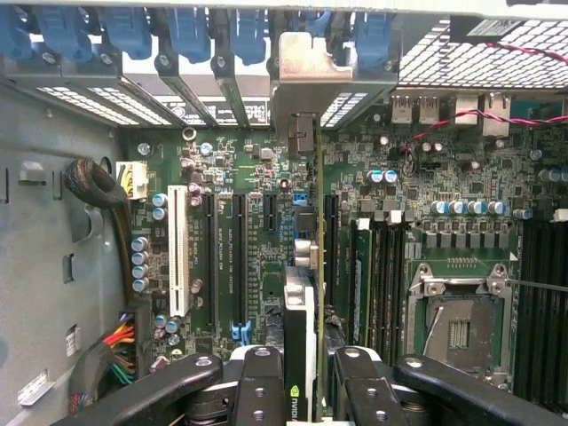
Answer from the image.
The CPU socket at (457, 324) appears at a camera distance of 0.25 m.
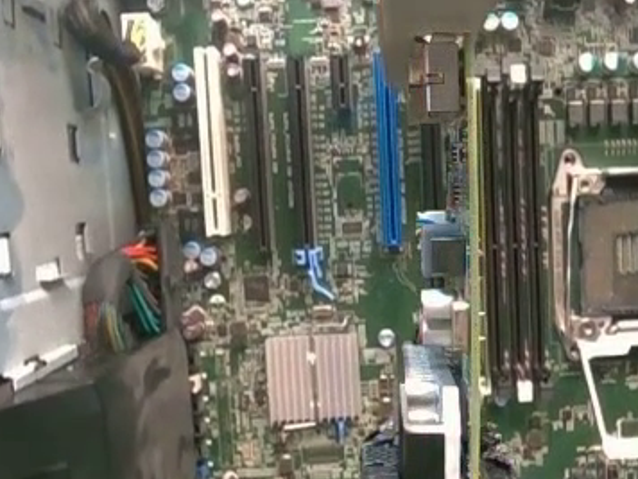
The motherboard at (310, 221) appears at a camera distance of 0.34 m.
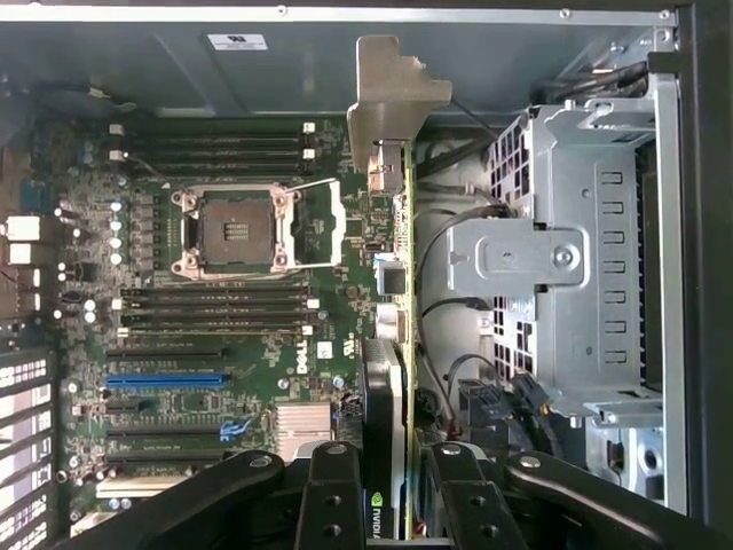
The CPU socket at (235, 229) appears at a camera distance of 0.36 m.
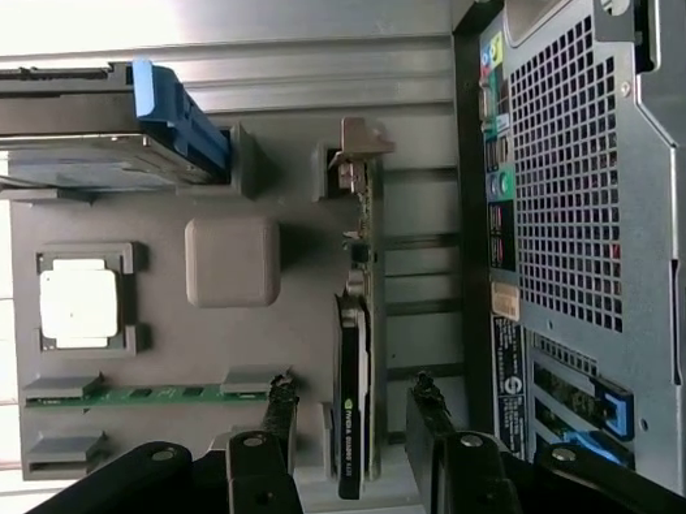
The memory stick at (136, 392) appears at a camera distance of 0.29 m.
